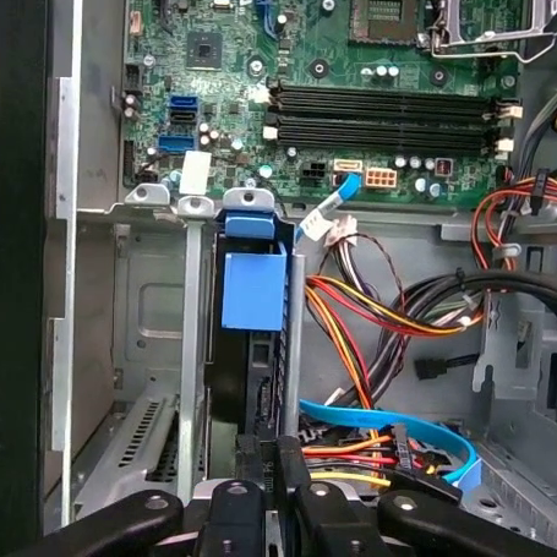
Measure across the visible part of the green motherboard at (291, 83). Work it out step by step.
Actual size ≈ 24.1 cm
Endpoints: (126, 78), (516, 91)
Apparent size = √((516 − 126)² + (91 − 78)²) = 390 px
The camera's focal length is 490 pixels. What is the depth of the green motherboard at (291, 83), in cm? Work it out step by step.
Distance from the camera = focal length × actual size / apparent size = 490 × 24.1 / 390 = 30.3 cm
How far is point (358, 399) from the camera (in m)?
0.253
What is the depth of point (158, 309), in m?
0.321
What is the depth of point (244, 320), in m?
0.166
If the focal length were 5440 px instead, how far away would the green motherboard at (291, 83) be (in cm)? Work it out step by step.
Distance from the camera = focal length × actual size / apparent size = 5440 × 24.1 / 390 = 336.2 cm
